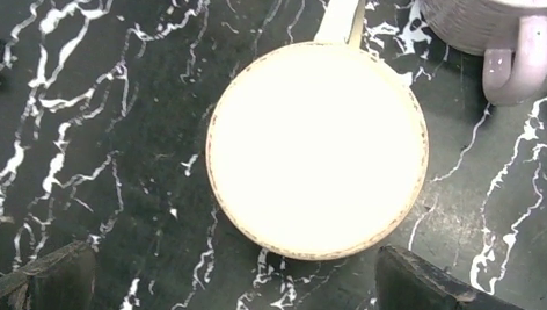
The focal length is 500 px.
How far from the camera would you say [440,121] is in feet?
1.097

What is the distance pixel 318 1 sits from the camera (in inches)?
14.24

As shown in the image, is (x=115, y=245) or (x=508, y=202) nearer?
(x=508, y=202)

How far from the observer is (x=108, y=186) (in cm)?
35.5

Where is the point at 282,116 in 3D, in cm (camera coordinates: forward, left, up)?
(23.3, -0.4, 1.7)

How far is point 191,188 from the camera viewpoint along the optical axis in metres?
0.347

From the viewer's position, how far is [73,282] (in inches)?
5.09

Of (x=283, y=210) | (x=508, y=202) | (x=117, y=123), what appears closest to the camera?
(x=283, y=210)

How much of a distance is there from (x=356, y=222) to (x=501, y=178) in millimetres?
151

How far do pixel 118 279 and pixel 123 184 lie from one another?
67 mm

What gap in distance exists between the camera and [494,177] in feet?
1.061

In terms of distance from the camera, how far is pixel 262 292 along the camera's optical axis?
327 mm

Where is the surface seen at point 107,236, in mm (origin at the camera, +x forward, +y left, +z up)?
(349, 118, -57)

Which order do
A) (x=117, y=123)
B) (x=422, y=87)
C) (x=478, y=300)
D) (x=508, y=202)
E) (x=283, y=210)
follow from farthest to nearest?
1. (x=117, y=123)
2. (x=422, y=87)
3. (x=508, y=202)
4. (x=283, y=210)
5. (x=478, y=300)

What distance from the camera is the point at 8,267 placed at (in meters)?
0.354

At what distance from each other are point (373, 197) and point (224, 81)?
174 mm

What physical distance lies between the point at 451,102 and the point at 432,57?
0.033 m

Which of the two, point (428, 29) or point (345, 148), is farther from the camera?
point (428, 29)

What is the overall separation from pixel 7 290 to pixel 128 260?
25.4cm

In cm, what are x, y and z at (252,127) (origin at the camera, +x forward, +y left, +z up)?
(23.3, 1.0, 1.2)

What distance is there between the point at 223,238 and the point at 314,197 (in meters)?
0.131

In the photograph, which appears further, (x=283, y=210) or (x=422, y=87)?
(x=422, y=87)

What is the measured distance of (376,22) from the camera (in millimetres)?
353
